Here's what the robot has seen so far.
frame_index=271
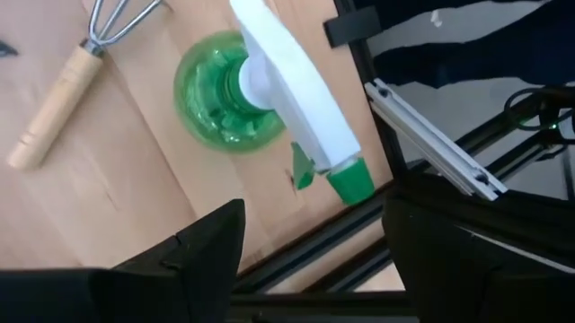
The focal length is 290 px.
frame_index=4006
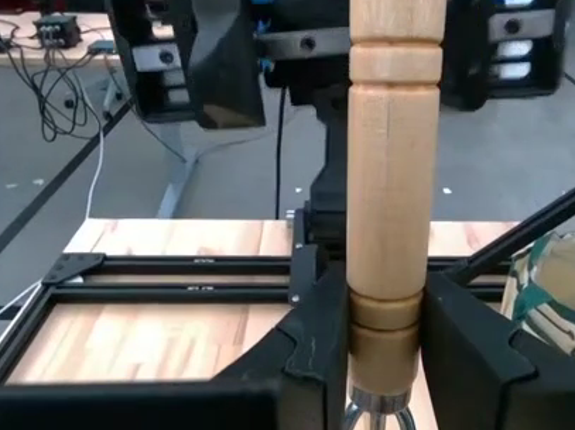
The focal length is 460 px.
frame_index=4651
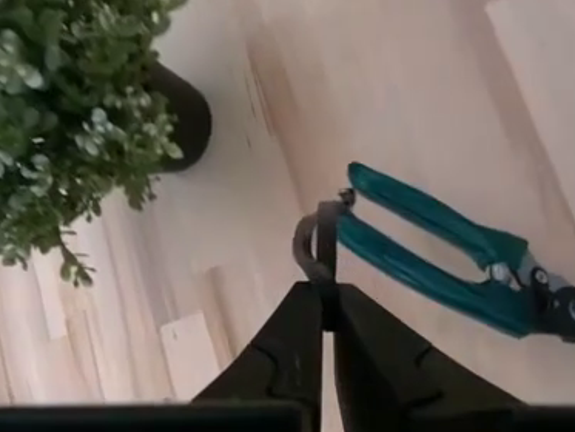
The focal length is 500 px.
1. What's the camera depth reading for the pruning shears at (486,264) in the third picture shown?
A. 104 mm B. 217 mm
B
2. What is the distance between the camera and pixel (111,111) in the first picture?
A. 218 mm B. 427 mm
A
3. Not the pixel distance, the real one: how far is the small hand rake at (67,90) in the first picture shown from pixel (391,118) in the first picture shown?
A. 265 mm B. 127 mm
A
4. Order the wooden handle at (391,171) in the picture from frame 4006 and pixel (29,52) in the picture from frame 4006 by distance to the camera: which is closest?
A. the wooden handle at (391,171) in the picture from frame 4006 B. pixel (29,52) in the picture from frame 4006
A
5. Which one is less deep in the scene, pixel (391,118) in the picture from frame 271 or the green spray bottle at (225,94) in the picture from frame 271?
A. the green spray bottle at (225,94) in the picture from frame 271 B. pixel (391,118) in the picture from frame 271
A
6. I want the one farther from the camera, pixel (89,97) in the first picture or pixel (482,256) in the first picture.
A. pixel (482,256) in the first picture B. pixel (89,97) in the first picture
B
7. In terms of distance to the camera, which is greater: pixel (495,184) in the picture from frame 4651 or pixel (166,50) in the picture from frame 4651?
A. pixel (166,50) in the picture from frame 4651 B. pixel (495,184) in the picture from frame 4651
A
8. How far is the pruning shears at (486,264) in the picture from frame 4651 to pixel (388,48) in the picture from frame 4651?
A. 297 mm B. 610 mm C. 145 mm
C
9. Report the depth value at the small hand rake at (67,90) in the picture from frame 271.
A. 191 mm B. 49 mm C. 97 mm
A
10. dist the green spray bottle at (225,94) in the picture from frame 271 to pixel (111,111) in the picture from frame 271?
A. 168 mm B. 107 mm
B
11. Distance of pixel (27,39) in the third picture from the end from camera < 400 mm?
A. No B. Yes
B
